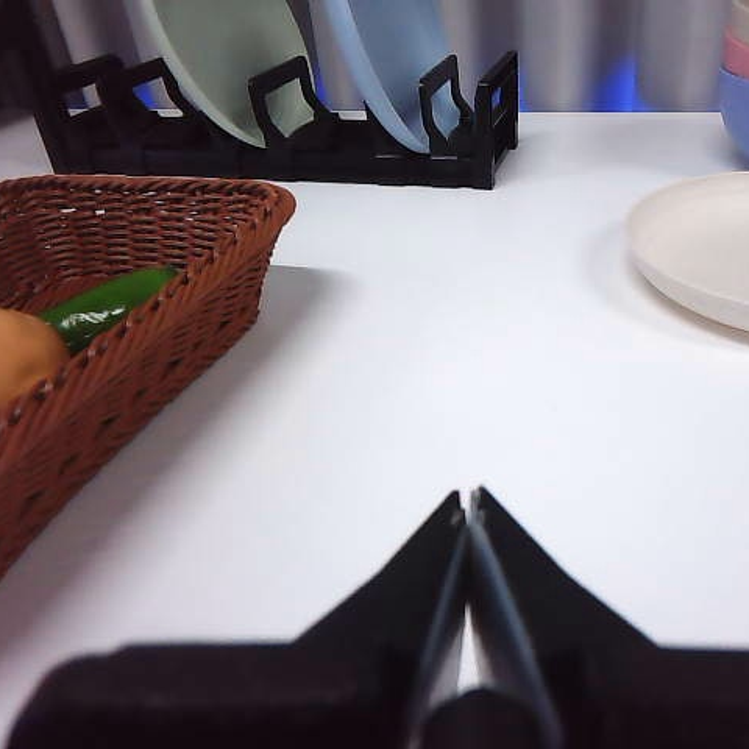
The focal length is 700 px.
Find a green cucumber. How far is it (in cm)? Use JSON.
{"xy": [91, 312], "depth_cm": 32.6}
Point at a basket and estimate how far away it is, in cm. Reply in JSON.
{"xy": [39, 237], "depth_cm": 42.2}
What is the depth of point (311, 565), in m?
0.25
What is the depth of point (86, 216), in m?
0.42
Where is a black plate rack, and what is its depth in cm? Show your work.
Position in the image: (119, 136)
Opposite edges: (39, 125), (517, 119)
Span in the image = sqrt((517 - 39)**2 + (125 - 119)**2) = 478 px
Physical span ~ 42.5 cm
Depth = focal length * physical span / span in the image = 700 * 42.5 / 478 = 62.2 cm
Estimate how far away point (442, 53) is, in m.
0.65
